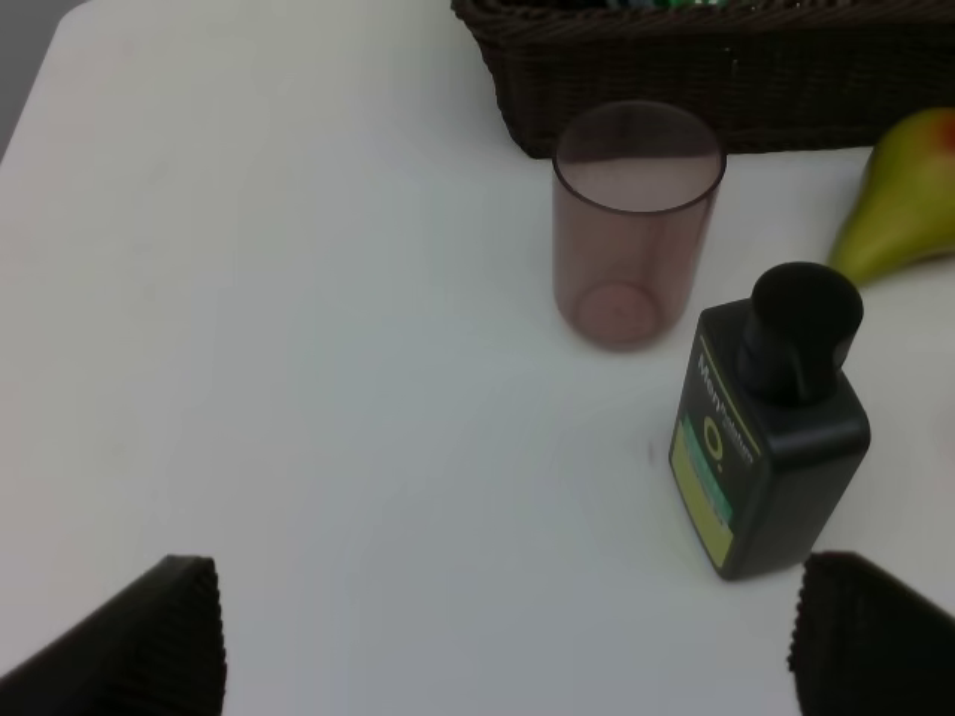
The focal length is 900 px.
Q1. Which side border of the image, right or left, has more space between it and the cup?
A1. Left.

Q2. If this photo were turned upside down, which would then appear lower in it: the cup or the pump bottle at (x=769, y=446)?
A2. The cup.

